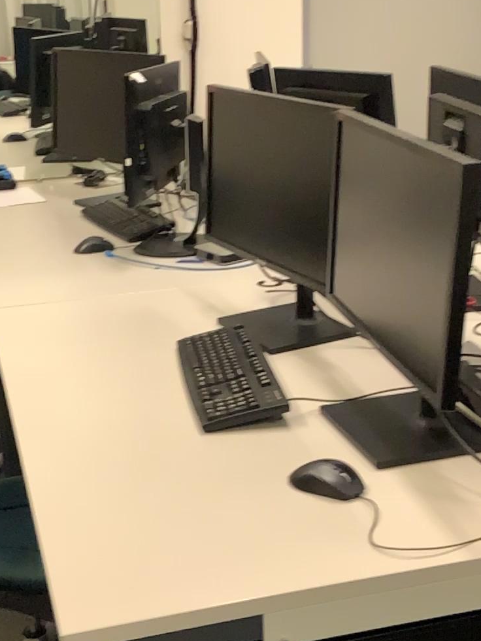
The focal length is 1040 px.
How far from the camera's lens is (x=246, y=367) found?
2.02 m

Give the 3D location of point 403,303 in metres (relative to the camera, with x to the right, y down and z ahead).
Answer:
(0.26, -0.03, 1.67)

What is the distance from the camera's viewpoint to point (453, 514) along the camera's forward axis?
152cm

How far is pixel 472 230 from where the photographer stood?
1.44m

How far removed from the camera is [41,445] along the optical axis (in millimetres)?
1801

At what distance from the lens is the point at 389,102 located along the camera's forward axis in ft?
8.90

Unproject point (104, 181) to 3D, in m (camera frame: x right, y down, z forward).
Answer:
(-0.50, -0.51, 3.86)

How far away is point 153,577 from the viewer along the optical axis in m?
1.38

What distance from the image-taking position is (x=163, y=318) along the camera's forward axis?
2.45 meters

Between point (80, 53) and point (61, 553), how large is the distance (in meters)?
2.51

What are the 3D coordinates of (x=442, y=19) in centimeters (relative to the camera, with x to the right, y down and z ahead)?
(88, -130, 459)

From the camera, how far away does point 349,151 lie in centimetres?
181

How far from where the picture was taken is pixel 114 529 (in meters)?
1.51
